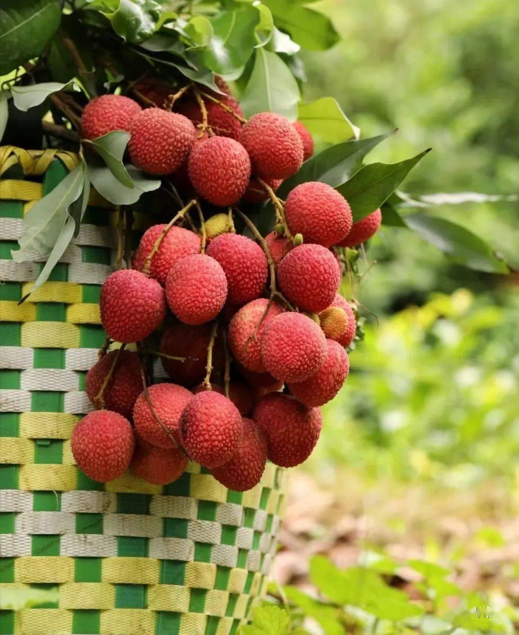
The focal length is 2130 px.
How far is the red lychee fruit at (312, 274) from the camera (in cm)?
106.7
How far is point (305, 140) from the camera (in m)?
1.181
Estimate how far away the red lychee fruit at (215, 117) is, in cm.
114.3
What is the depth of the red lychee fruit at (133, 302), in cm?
106.6
